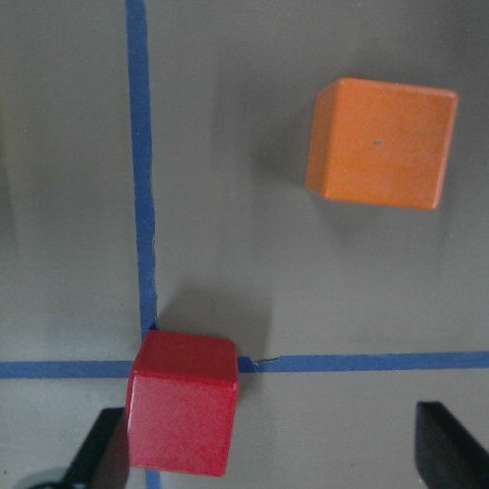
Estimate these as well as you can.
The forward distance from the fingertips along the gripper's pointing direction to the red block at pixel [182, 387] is 4.9 centimetres.
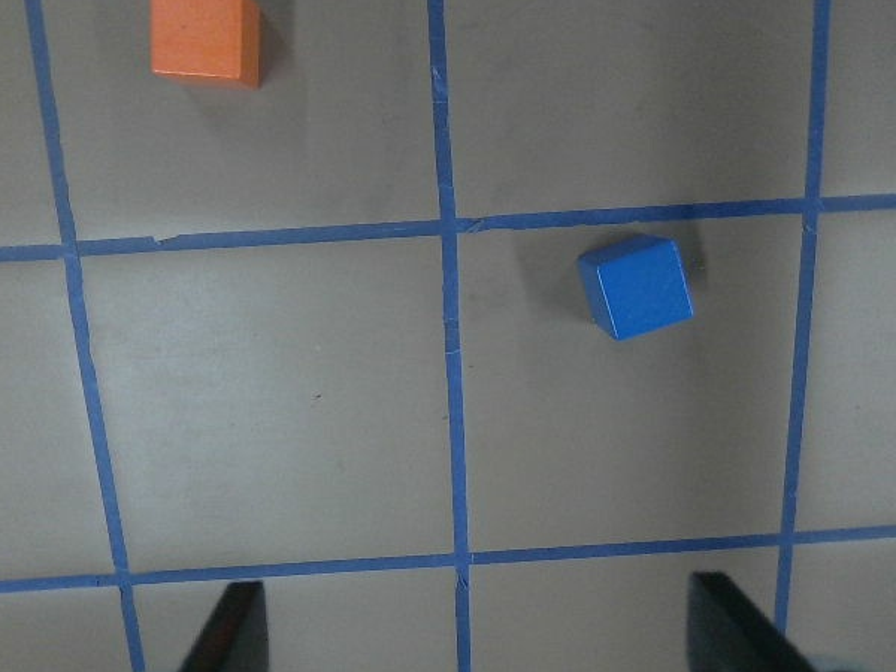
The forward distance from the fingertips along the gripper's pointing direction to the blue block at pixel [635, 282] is 26.0 centimetres.
